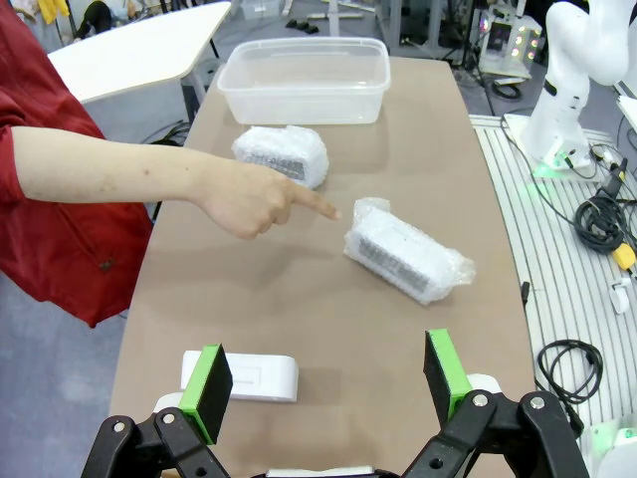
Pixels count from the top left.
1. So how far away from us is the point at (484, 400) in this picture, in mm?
91 millimetres from the camera.
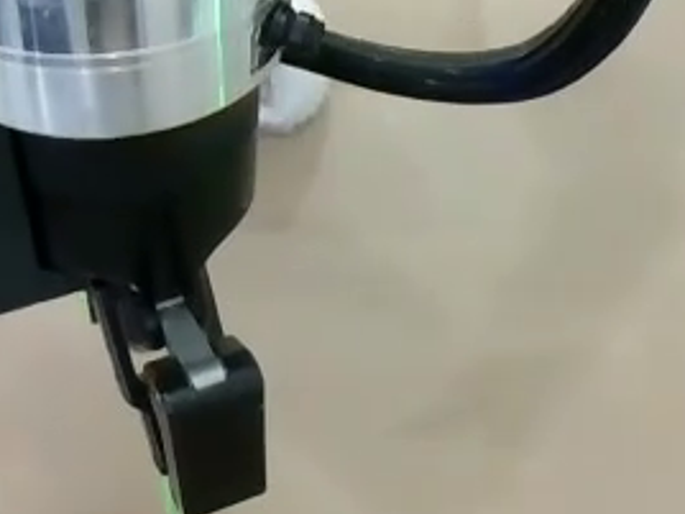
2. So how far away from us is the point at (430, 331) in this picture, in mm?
529 millimetres from the camera.
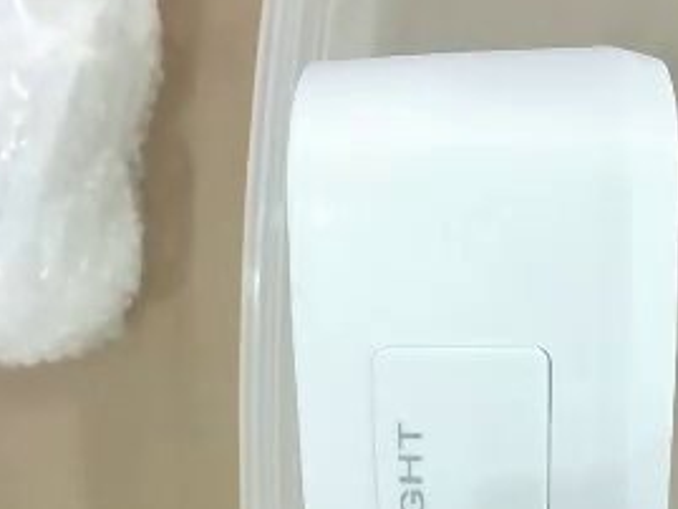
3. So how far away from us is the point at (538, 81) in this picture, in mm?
97 millimetres from the camera.
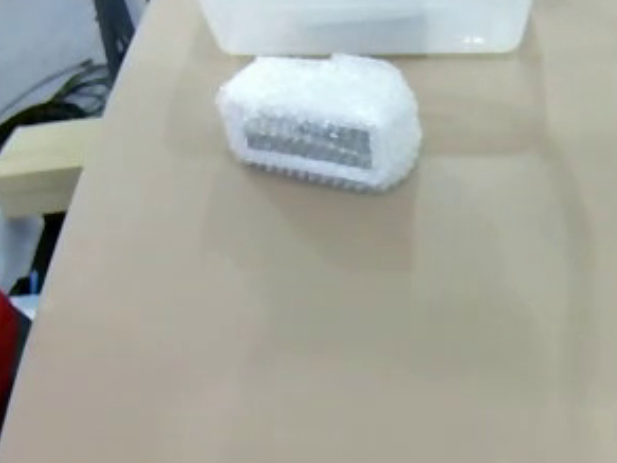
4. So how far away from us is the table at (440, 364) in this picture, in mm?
512 millimetres from the camera.
